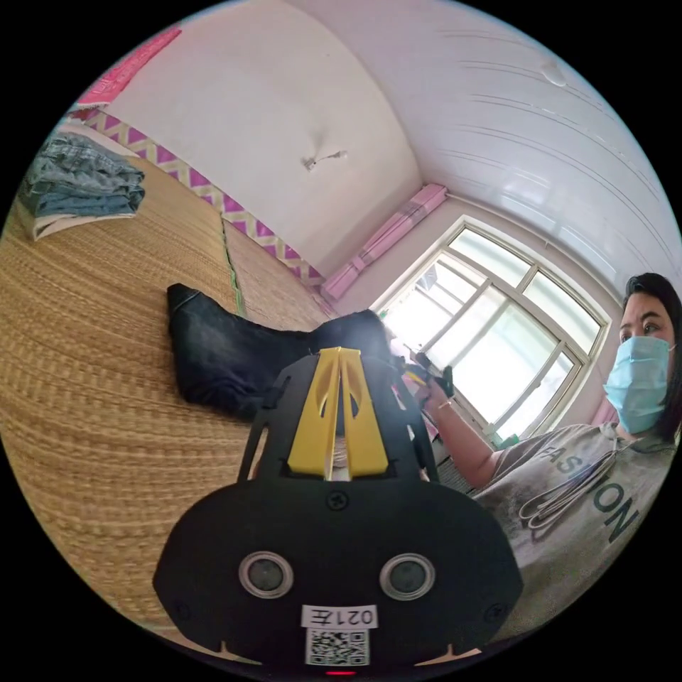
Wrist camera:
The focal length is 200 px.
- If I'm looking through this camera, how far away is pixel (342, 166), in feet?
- ~5.9 ft.
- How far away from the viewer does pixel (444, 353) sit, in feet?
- ~6.9 ft.
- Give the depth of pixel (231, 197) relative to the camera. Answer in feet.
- ~4.9 ft.
